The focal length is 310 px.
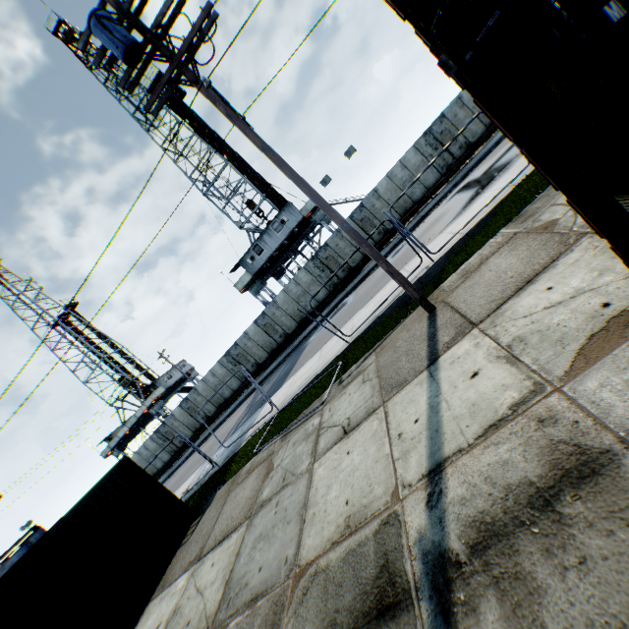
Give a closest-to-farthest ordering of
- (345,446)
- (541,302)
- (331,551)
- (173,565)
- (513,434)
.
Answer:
(513,434)
(331,551)
(541,302)
(345,446)
(173,565)

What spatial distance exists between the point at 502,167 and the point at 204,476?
689 inches

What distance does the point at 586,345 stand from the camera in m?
3.19

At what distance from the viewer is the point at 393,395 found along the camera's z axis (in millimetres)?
5605

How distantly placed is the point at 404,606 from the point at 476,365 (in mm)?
2867

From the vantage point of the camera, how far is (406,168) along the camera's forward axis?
21.3 m

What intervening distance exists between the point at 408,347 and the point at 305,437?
3.29 metres

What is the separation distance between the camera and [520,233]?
250 inches

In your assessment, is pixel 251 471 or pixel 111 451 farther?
pixel 111 451

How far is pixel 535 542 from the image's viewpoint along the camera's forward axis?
2.30 m

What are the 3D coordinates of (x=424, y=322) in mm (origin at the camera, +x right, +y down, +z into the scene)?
(2409, 184, 6914)

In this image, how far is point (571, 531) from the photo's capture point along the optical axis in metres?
2.18

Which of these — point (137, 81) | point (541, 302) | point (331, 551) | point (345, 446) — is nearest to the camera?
point (331, 551)

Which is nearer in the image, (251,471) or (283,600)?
(283,600)

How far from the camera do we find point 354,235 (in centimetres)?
675

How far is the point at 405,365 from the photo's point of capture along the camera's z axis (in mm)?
6121

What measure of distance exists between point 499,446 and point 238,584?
15.7 feet

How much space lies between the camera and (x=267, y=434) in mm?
9891

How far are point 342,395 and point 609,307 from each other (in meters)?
5.36

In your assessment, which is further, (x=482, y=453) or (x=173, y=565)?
(x=173, y=565)

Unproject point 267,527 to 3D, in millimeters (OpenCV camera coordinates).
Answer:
(-852, 3885, 5742)

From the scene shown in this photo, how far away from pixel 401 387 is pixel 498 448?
8.15 ft

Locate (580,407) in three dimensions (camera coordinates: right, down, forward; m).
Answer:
(2.34, 0.82, 2.77)
